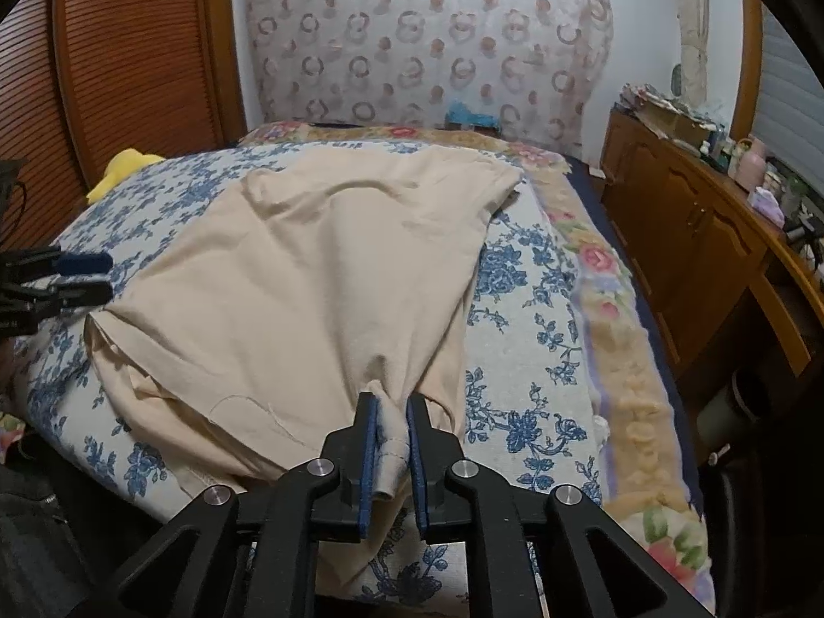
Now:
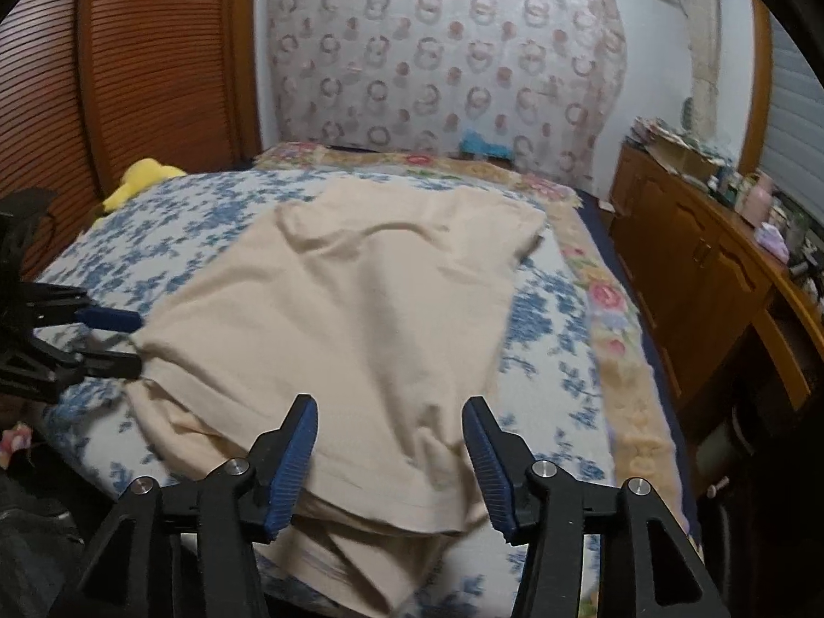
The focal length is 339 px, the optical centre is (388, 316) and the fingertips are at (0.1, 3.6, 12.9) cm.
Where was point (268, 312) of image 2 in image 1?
[232, 277]
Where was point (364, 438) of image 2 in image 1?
[315, 394]
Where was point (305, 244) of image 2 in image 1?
[270, 209]
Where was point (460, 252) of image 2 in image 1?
[428, 207]
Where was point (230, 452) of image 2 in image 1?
[186, 416]
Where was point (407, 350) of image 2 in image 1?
[358, 302]
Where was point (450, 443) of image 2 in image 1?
[397, 399]
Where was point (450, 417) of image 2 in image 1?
[399, 370]
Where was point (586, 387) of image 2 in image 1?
[565, 340]
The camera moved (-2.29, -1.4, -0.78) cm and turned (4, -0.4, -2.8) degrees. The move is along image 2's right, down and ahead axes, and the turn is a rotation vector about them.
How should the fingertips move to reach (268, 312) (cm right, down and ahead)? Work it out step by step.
Match in image 1: (232, 277)
Lens distortion: too large to triangulate
Depth by eye ≈ 22.2 cm
Right of the camera ≈ -8.2 cm
Down from the camera ≈ -0.2 cm
From the fingertips = (right, down, depth) - fingertips = (-8.2, -0.2, 22.2) - (0.1, 3.6, 12.9) = (-8.3, -3.8, 9.3) cm
If I closed now, would that point be between the fingertips? no
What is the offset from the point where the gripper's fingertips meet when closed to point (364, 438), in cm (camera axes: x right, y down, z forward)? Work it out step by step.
Match in image 1: (315, 394)
Lens distortion: small
Without the rotation = (315, 394) rotated by (-4, 0.4, 2.8) degrees = (312, 416)
Disparity in x = 312 - 364 = -52 px
Pixels from centre = 312 - 388 = -76 px
Depth = (focal length * move right - pixels from centre * move ahead) / disparity = (339 * (-2.29) - (-76) * (-0.78)) / (-52) = (-776.31 - 59.28) / (-52) = -835.59 / (-52) = 16.1 cm
Right of the camera ≈ -1.2 cm
Down from the camera ≈ 6.1 cm
From the fingertips = (right, down, depth) - fingertips = (-1.2, 6.1, 16.1) - (0.1, 3.6, 12.9) = (-1.3, 2.5, 3.2) cm
If I closed now, would that point be between the fingertips? no
